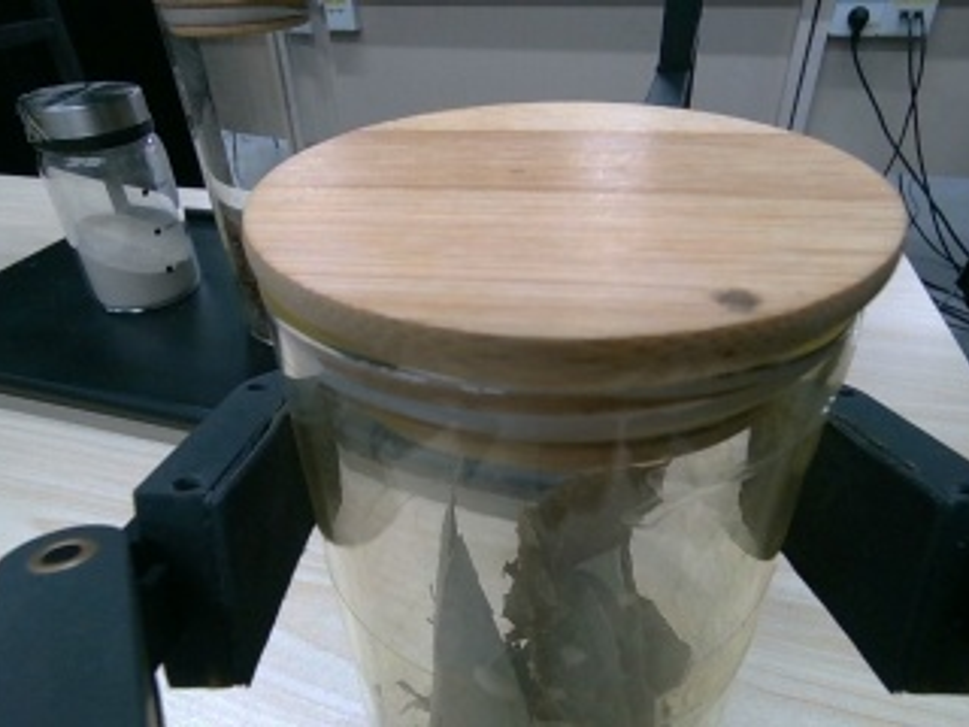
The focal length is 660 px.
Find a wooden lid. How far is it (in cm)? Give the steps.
Pixel: (525, 246)
Edge pixels: (249, 246), (897, 246)
Size in pixels = 897 − 249 = 648 px
Physical size ≈ 5.7 cm
Distance from the camera = focal length × physical size ÷ size in pixels = 660 × 5.7 ÷ 648 = 5.8 cm
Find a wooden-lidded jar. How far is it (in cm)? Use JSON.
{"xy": [570, 280], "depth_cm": 5.3}
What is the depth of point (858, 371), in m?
0.31
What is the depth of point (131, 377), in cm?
30.8
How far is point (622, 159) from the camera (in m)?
0.08
